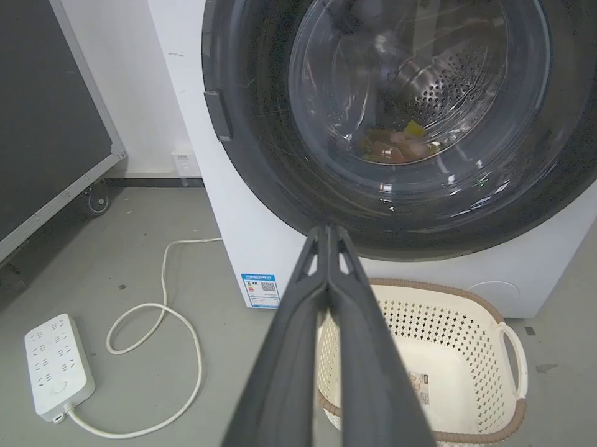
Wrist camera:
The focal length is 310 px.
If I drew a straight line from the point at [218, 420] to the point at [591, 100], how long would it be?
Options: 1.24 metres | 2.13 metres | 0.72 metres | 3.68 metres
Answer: 0.72 metres
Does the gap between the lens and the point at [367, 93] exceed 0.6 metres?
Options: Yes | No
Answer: No
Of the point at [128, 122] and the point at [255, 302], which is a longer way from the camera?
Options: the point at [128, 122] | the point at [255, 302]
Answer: the point at [128, 122]
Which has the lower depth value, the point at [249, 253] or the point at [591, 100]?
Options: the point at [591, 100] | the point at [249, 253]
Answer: the point at [591, 100]
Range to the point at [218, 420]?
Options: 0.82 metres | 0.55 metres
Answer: 0.55 metres
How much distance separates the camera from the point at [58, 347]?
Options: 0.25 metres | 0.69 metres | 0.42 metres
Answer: 0.69 metres
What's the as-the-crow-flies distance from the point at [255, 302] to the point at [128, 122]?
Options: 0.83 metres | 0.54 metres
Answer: 0.83 metres
